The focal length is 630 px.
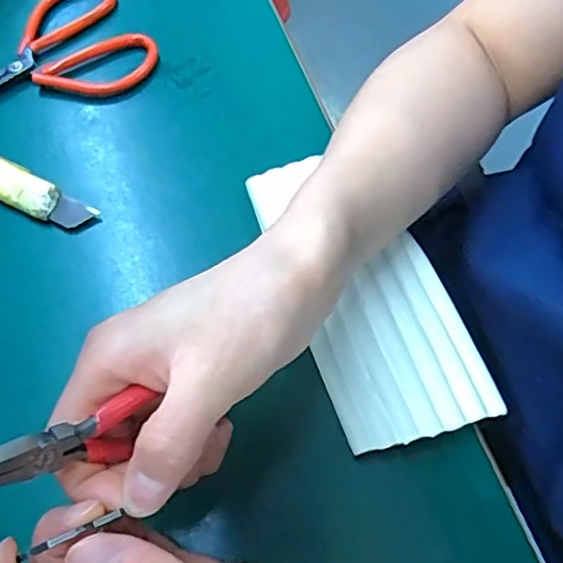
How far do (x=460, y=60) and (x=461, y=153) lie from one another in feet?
0.181

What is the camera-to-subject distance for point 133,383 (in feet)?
0.749

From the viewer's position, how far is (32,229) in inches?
14.29

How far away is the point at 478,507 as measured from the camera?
1.048 feet

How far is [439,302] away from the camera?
1.141 ft

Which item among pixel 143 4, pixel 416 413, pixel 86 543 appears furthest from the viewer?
pixel 143 4

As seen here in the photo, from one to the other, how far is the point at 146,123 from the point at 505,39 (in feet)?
0.711

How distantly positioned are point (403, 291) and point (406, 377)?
0.046 meters

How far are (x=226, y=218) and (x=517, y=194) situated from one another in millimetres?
177

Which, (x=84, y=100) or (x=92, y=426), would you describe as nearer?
(x=92, y=426)

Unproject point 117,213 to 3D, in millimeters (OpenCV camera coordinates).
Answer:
(-101, -42, 373)

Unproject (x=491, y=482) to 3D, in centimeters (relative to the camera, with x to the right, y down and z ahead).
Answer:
(9.8, 9.5, 32.3)

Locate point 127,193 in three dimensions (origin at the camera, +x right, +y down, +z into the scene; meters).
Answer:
(-0.096, -0.055, 0.378)

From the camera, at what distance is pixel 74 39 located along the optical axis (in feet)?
1.381

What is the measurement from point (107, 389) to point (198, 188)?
0.188 m

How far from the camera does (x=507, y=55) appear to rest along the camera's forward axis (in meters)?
0.373

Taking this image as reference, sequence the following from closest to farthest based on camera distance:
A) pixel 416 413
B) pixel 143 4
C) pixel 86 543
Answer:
pixel 86 543 → pixel 416 413 → pixel 143 4

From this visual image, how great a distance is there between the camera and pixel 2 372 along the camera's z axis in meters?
0.335

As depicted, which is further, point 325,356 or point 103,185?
point 103,185

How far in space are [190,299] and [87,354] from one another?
1.69 inches

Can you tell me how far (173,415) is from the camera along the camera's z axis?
21.4cm

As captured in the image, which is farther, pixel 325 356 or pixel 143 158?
pixel 143 158

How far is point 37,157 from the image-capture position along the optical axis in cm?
38.2
